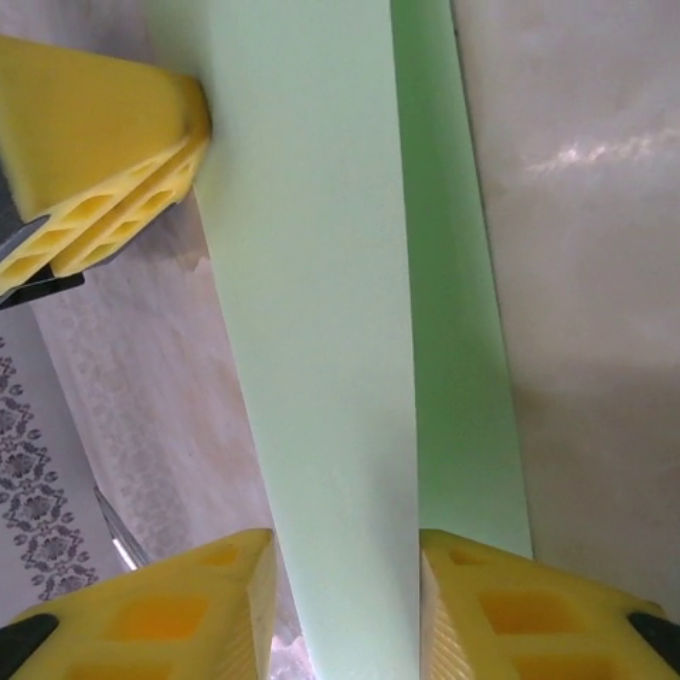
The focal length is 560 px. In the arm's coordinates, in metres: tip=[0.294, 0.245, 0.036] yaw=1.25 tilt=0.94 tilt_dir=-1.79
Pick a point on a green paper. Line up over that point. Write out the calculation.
Green paper: at (471, 471)
Where the gripper would land: (434, 500)
Gap right in the image ~ 0.006 m
Gap up in the image ~ 0.010 m
Image right, in the arm's axes = (cos(yaw), sin(yaw)) = (cos(1.25), sin(1.25)) = (0.315, 0.949)
Image up, in the arm's axes = (-sin(yaw), cos(yaw)) = (-0.949, 0.315)
Move = gap right * image right + gap up * image up = 0.006 * (0.315, 0.949) + 0.010 * (-0.949, 0.315) = (-0.008, 0.009) m
New position = tip + move = (0.294, 0.245) + (-0.008, 0.009) = (0.286, 0.254) m
Distance to move = sqrt((-0.008)**2 + 0.009**2) = 0.012 m
Already lined up (within 0.02 m)? 0.012 < 0.02, so yes
